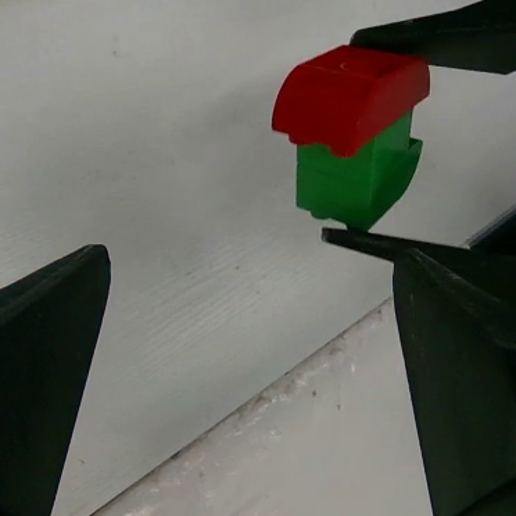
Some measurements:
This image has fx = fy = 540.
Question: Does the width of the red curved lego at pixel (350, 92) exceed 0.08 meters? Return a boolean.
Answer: False

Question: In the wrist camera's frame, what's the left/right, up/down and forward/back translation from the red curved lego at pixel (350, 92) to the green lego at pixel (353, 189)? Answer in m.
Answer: Right by 0.004 meters; down by 0.031 meters; forward by 0.023 meters

